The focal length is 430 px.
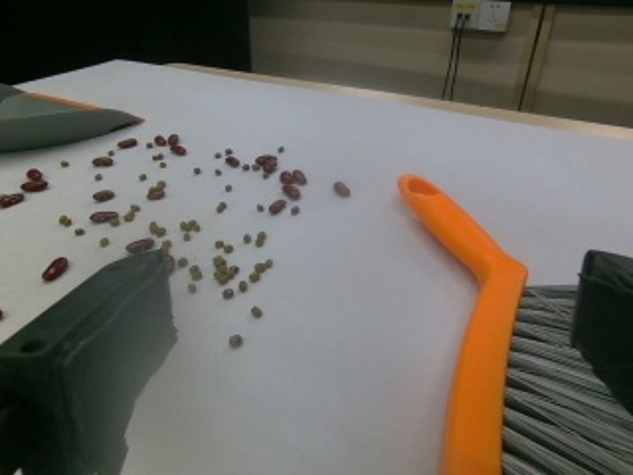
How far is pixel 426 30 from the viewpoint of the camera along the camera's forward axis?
137.3 cm

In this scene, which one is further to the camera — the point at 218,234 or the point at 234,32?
the point at 234,32

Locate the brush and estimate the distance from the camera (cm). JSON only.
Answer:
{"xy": [481, 297], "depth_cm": 17.6}

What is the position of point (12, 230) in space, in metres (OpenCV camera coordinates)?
(-0.177, -0.004, 0.255)

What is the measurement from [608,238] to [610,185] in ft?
0.237

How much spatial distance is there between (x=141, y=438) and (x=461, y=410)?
0.347ft

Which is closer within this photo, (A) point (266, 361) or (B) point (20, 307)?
(A) point (266, 361)

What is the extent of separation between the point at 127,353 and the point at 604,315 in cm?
8.1

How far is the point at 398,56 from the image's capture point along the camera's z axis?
1457 mm

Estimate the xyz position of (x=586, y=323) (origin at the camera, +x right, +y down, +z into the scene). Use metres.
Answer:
(0.048, 0.015, 0.074)

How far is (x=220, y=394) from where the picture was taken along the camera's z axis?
158 millimetres

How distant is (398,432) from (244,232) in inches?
5.57

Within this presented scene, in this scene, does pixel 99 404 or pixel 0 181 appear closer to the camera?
pixel 99 404

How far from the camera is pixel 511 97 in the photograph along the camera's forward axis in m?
1.356

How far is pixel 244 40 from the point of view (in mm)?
1417

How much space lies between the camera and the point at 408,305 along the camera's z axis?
7.59 inches

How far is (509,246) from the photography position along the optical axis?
0.753 feet

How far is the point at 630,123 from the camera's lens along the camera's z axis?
4.027 feet
